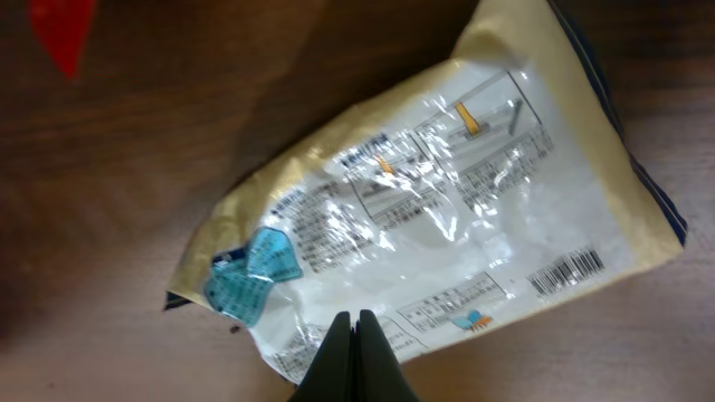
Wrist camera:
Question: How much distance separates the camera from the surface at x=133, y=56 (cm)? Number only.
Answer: 16.5

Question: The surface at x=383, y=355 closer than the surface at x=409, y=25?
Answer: Yes

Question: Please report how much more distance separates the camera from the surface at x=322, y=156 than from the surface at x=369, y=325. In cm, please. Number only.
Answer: 5.4

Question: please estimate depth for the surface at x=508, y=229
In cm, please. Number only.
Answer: 13.8

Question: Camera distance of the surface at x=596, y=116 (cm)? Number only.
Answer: 11.8

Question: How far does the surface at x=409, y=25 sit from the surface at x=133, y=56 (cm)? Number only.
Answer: 12.5

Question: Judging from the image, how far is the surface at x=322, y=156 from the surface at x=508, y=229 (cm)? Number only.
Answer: 7.6

